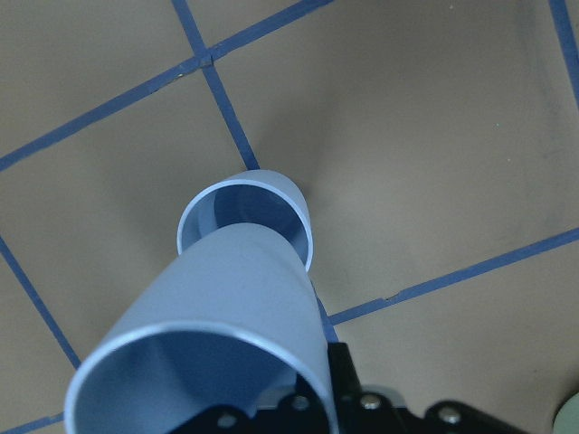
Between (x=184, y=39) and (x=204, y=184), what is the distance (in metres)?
0.11

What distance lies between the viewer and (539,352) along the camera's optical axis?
35.8 cm

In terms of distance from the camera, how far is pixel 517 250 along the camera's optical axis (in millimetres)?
335

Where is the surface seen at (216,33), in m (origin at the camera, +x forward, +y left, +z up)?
(0.311, 0.055, 0.136)

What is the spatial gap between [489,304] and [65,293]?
1.228 ft

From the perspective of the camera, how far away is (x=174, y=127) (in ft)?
1.09

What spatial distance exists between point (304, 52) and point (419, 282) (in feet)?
0.67

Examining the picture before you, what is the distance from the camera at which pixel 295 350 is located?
121 mm

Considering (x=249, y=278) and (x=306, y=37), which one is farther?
(x=306, y=37)

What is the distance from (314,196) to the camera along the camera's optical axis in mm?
338

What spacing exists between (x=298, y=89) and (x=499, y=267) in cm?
21.4

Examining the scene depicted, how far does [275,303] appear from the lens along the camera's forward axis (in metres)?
0.14

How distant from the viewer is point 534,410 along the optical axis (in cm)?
37.3

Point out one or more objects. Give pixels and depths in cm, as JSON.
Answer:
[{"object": "held cup", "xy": [227, 316], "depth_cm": 11.8}, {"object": "standing cup", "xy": [246, 211], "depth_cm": 33.5}]

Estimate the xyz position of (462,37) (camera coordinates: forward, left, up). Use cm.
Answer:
(29.7, -12.1, 12.7)

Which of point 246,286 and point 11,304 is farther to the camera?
point 11,304

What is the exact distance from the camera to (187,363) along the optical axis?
7.04 inches

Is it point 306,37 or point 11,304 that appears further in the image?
point 11,304
